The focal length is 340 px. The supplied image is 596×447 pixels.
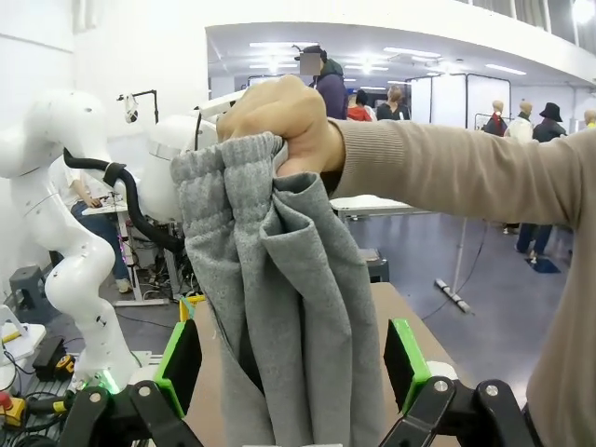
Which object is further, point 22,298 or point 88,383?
point 22,298

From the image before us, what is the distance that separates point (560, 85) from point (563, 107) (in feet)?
1.491

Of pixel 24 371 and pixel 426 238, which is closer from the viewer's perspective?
pixel 24 371

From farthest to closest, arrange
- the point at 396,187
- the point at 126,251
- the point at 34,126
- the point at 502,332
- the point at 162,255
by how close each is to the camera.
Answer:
the point at 162,255 → the point at 126,251 → the point at 502,332 → the point at 34,126 → the point at 396,187

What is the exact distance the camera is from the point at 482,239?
3131mm

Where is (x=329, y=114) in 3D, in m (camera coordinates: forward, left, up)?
(2.485, -0.242, 0.930)

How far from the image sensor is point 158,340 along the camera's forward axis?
2079 millimetres

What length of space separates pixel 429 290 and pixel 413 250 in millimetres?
851

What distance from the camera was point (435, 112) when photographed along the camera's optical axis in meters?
5.299

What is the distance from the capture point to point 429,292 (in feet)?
8.268

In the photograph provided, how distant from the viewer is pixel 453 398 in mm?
88

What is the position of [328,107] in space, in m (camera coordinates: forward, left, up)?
(2.469, -0.234, 0.978)

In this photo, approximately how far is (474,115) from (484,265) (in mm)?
2903

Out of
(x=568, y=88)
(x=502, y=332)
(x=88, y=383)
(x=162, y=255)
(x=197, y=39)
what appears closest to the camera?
(x=88, y=383)

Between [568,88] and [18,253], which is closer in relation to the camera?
[18,253]

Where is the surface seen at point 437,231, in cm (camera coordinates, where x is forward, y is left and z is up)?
(375.6, -163.5, 4.7)

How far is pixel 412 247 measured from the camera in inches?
134.48

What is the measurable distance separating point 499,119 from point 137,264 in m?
4.099

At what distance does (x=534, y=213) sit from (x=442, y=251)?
311.5 centimetres

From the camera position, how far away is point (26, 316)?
2.037 metres

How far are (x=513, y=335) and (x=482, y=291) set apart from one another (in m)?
0.609

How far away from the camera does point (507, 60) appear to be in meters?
3.863

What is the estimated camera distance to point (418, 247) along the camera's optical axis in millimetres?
3404
